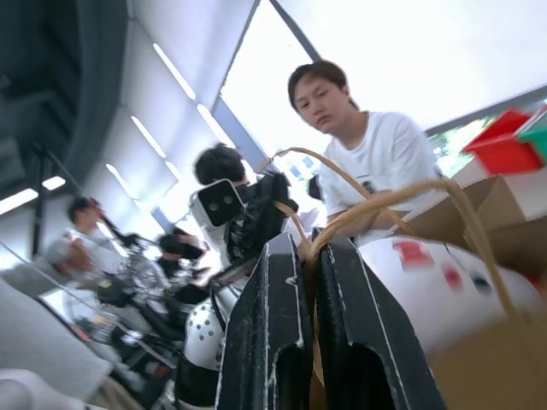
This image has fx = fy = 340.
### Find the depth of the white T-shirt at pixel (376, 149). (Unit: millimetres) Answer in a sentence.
The white T-shirt at pixel (376, 149) lies at roughly 999 mm from the camera.

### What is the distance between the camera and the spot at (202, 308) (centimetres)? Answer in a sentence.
The spot at (202, 308) has a depth from the camera of 36.1 cm.

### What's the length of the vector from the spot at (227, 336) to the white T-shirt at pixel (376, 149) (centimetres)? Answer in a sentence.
The spot at (227, 336) and the white T-shirt at pixel (376, 149) sit about 100.9 cm from each other.

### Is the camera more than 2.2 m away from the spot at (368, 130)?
No

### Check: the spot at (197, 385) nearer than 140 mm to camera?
No

